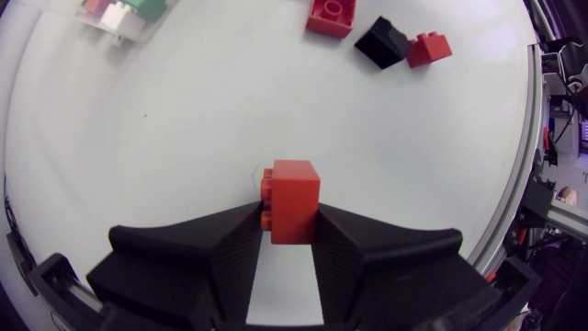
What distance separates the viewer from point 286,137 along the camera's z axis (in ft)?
0.491

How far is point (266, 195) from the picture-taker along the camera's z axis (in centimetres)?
9.6

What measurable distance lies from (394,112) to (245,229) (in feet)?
0.474

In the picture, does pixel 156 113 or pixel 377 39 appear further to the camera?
pixel 156 113

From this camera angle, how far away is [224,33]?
13.9 centimetres

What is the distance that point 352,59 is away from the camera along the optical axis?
0.146 meters

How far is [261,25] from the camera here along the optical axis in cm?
14.0

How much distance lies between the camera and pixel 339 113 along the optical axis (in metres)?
0.150

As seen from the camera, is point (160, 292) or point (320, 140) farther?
point (320, 140)

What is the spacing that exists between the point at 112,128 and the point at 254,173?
0.456ft

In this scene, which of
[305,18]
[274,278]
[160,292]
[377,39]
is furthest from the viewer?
[274,278]

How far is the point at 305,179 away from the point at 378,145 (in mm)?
95

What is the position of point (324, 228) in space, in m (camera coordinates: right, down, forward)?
(0.015, 0.030, 0.075)

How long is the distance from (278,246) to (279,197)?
0.092 meters

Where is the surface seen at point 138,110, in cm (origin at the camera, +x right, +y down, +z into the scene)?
(-12.3, -3.3, 14.1)

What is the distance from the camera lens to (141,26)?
11.4 centimetres

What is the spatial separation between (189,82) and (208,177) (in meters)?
0.075

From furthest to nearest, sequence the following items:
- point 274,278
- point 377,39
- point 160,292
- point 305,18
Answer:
point 274,278 → point 305,18 → point 377,39 → point 160,292

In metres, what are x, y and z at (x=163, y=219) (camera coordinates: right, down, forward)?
(-0.105, 0.060, 0.151)

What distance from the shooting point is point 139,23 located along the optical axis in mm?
110

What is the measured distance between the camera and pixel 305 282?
16.4 cm

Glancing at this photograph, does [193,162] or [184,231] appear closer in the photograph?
[184,231]

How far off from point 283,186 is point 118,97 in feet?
0.556
